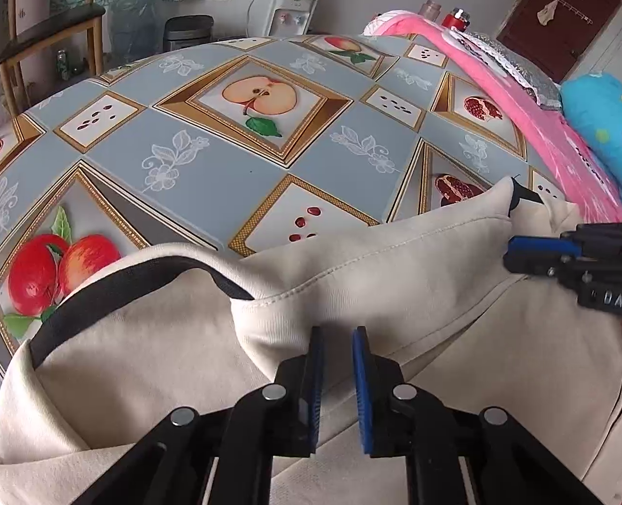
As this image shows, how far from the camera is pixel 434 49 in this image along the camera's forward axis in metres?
0.399

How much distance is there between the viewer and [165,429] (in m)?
0.059

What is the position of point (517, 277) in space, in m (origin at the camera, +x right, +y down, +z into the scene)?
(0.143, 0.017, 0.169)

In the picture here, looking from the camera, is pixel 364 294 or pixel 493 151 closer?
pixel 364 294

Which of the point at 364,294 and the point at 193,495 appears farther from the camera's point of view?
the point at 364,294

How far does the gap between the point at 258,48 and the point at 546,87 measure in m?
0.912

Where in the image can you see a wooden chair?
(45, 29)

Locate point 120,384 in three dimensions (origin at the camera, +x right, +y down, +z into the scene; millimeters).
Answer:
(-81, 53, 95)

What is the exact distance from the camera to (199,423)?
0.065 metres

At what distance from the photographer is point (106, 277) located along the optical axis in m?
0.100

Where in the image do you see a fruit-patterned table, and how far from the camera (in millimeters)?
(220, 170), 180 millimeters

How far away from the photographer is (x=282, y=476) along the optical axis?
0.284ft

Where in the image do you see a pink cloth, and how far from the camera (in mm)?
[527, 117], 359 mm

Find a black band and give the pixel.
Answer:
[141,271]

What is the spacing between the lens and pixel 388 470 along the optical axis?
98mm

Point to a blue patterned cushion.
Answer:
(610, 117)

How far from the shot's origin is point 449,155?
264 mm

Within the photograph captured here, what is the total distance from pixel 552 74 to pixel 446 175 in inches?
116.36

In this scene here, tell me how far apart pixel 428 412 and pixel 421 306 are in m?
0.069

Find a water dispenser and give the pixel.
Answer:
(292, 6)

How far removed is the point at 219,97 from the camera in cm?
22.3

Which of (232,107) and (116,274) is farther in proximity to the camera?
(232,107)

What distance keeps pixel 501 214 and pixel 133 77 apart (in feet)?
1.150
